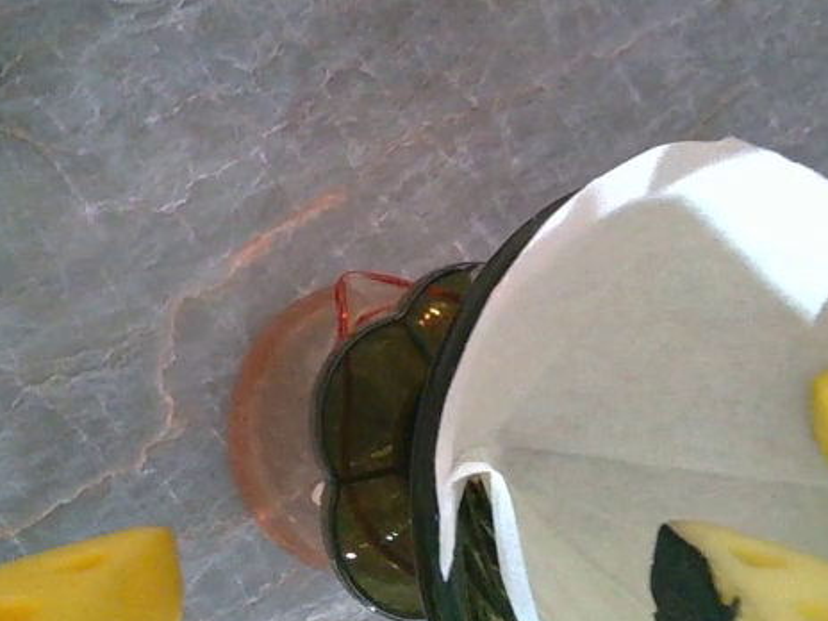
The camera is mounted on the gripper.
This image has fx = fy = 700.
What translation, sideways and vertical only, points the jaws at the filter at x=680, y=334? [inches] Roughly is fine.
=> 2 right; 0 up
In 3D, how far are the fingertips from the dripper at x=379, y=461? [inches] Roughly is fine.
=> 3
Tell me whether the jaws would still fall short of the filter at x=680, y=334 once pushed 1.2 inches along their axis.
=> Yes
